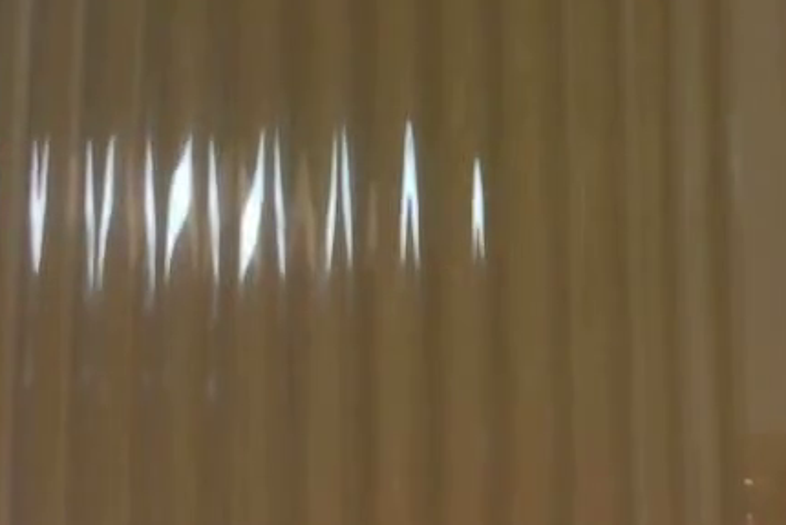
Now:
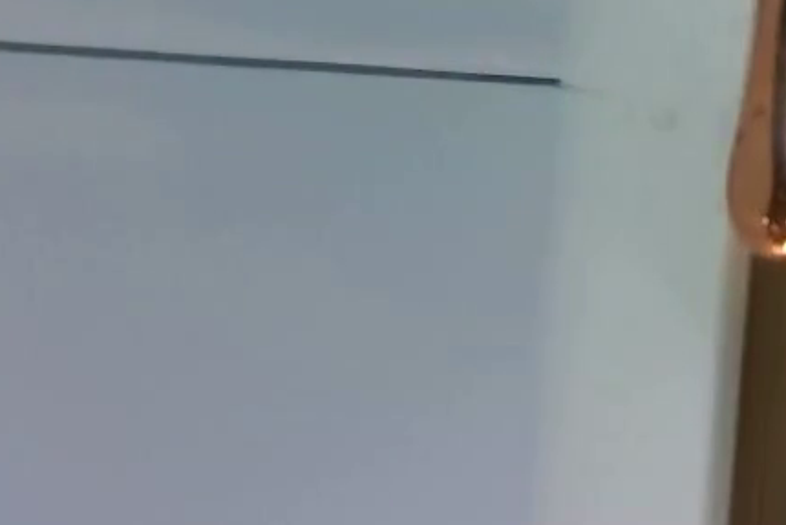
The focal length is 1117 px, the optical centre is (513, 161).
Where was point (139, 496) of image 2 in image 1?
out of view
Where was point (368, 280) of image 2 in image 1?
out of view
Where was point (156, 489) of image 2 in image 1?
out of view
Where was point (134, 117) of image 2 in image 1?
out of view
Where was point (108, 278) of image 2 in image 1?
out of view
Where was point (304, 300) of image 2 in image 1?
out of view
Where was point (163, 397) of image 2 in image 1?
out of view
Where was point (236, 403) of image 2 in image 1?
out of view
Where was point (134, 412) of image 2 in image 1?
out of view
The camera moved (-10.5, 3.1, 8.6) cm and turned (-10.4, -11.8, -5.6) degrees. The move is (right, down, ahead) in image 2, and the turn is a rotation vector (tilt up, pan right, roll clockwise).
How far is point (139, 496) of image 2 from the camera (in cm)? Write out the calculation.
Same point in image 1: out of view, so can't triangulate
Depth by eye ≈ 40.7 cm
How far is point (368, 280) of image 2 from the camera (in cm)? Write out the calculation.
Same point in image 1: out of view, so can't triangulate
Depth by eye ≈ 42.6 cm
